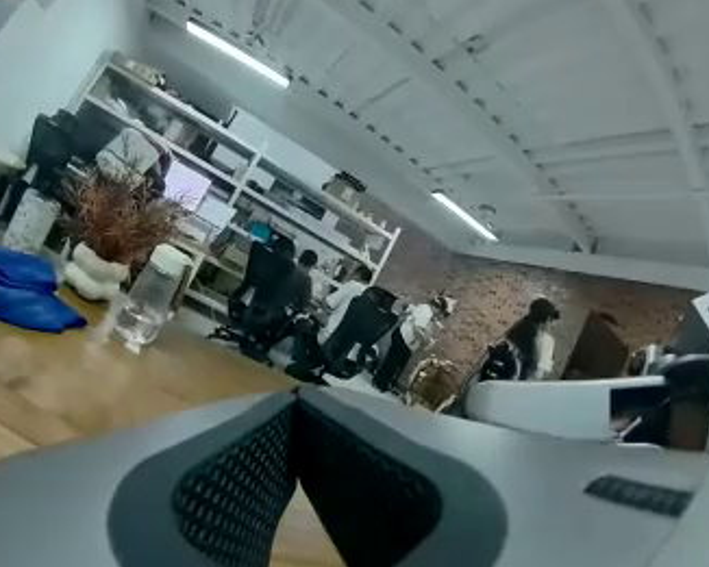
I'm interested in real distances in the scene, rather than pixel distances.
straight-line distance pixel (83, 305) to pixel (251, 24):
3.54 metres.
depth reading for pixel (170, 33):
2.82 metres.
pixel (266, 11)–pixel (281, 448) distance:
3.48 metres.
